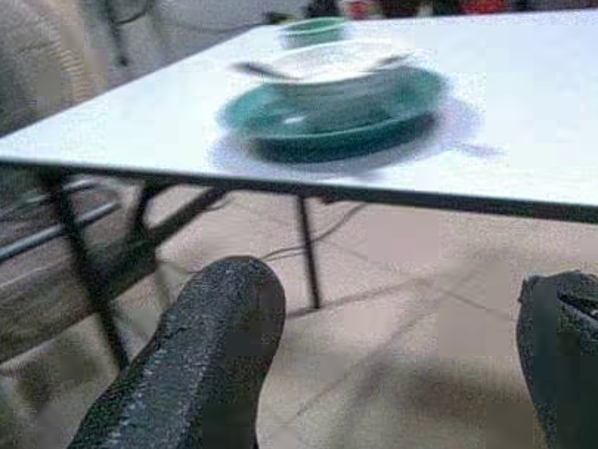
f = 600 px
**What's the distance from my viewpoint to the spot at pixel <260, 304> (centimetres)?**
about 8 cm

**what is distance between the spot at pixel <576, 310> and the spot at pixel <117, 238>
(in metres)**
about 1.06 m

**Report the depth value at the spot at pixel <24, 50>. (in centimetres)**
about 109 cm

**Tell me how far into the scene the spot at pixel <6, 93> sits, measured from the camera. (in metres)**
about 1.07 m

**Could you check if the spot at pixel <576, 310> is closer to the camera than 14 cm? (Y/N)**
Y

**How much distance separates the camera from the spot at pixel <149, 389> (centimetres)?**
about 7 cm

